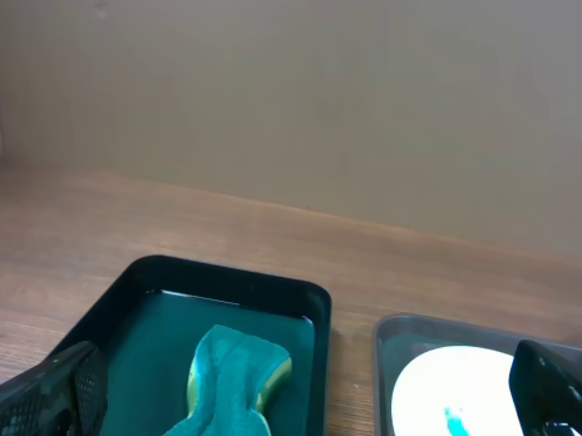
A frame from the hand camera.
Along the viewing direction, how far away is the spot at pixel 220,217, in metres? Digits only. 0.57
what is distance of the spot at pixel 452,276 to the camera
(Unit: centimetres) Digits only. 51
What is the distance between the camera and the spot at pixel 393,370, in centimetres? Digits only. 35
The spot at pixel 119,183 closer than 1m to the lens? yes
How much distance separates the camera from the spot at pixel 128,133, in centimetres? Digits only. 61
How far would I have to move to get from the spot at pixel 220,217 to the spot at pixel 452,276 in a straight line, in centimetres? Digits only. 32
